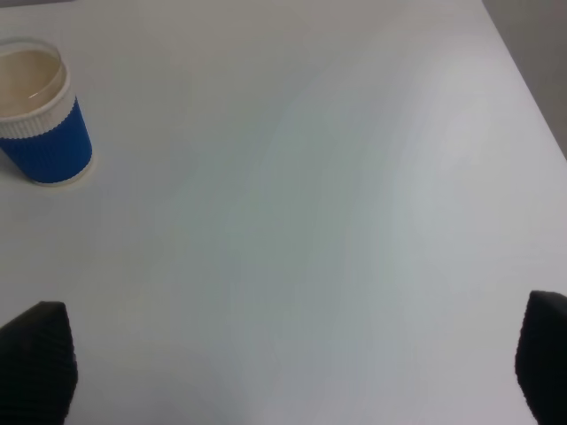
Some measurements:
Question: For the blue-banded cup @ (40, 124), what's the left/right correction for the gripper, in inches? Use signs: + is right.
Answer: -6.8

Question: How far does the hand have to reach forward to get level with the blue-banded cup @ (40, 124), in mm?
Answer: 277

